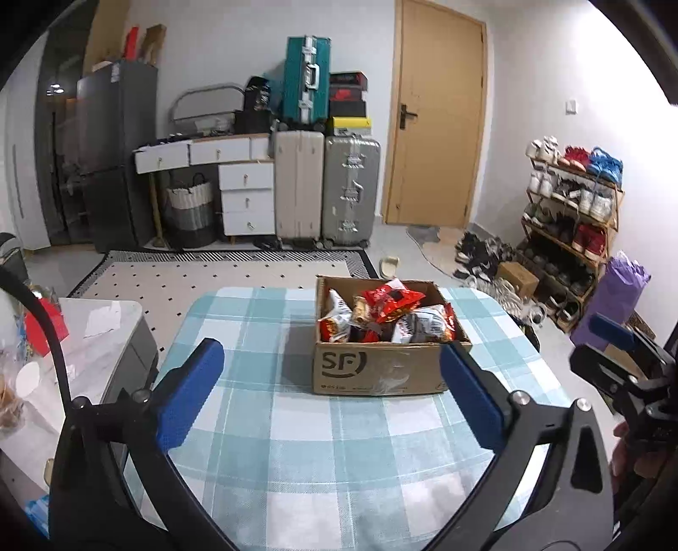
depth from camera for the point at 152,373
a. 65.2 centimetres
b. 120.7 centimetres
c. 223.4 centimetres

a

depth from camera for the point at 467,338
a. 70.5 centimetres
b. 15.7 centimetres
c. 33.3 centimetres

c

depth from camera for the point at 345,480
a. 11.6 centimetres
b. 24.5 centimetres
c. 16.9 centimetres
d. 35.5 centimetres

b

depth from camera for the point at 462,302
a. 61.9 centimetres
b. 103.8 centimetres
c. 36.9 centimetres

a

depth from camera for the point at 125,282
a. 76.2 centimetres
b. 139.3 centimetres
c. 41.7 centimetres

b

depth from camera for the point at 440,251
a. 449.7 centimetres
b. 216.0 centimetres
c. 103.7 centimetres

b

